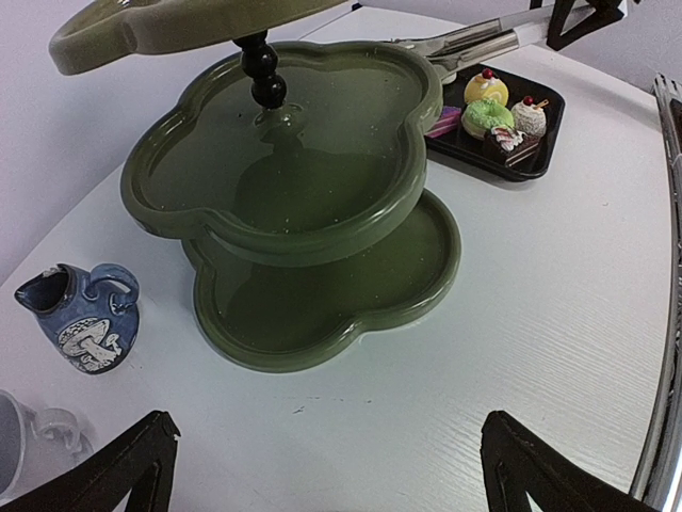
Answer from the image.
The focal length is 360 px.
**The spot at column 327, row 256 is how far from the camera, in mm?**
184

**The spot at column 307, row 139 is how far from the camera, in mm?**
230

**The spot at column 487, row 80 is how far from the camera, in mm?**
411

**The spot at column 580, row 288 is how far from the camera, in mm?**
283

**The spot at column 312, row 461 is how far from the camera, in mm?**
232

